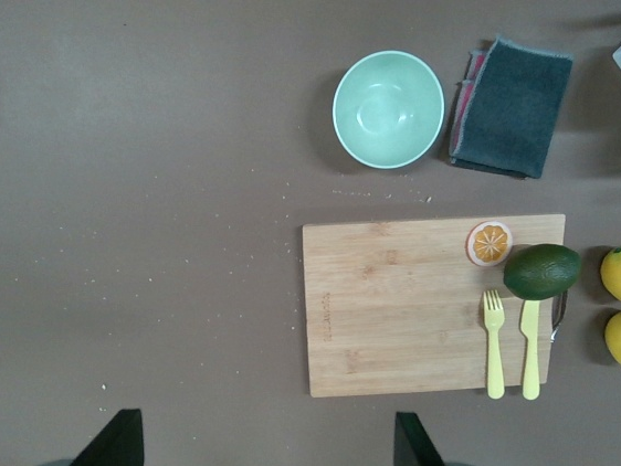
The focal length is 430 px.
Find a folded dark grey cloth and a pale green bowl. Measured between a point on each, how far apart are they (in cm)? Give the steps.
Folded dark grey cloth: at (511, 108), depth ~ 49.3 cm
Pale green bowl: at (387, 108), depth ~ 49.6 cm
Gap across the image ~ 14.4 cm
Depth gap = 49.6 - 49.3 = 0.3 cm
Total distance = sqrt(gap across the image**2 + depth gap**2) = sqrt(14.4**2 + 0.3**2) = 14.4 cm
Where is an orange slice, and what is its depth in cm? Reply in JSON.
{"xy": [487, 243], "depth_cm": 53.2}
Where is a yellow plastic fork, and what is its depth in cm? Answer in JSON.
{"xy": [495, 343], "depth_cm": 56.6}
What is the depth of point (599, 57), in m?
0.497
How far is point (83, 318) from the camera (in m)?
0.567
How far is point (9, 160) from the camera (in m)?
0.514
